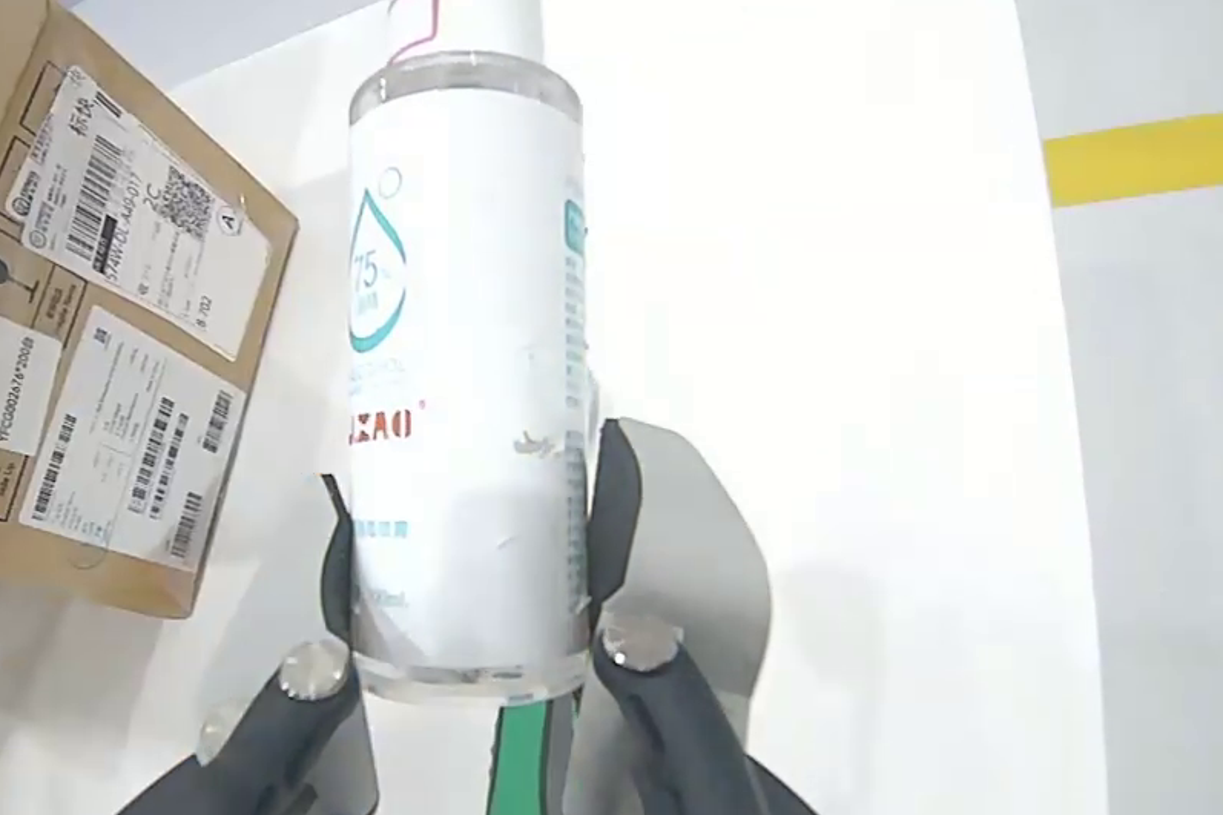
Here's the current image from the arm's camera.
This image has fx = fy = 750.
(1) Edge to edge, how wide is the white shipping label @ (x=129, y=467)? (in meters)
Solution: I'd estimate 0.086 m.
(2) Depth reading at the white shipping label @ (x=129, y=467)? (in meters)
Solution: Approximately 0.337 m.
